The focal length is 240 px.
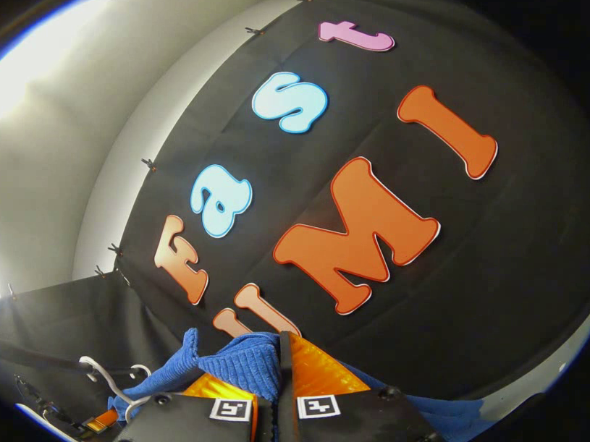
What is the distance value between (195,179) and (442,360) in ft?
3.80

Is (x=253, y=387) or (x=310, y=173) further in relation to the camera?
(x=310, y=173)

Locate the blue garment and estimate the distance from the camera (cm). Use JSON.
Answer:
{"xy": [239, 365], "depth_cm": 8.6}

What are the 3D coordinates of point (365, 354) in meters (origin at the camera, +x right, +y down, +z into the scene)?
(0.241, 0.476, 0.604)

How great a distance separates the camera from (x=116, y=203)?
90.0 cm

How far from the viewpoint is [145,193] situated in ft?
2.75

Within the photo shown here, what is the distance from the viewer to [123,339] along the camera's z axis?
64.2 centimetres

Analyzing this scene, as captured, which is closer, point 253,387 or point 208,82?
point 253,387

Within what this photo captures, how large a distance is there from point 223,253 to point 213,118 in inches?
22.21

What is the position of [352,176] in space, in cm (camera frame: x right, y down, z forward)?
(15.3, -13.4, 58.7)

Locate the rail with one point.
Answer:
(14,354)

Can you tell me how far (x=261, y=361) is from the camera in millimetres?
88

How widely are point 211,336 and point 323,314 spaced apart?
0.47m

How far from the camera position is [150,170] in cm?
84.6

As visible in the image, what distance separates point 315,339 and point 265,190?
0.55 meters

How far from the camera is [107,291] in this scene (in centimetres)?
76.4

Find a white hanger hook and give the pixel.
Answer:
(110, 383)

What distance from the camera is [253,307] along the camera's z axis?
0.69 m

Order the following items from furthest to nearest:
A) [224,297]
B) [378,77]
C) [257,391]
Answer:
[224,297] → [378,77] → [257,391]

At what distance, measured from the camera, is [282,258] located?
2.150ft
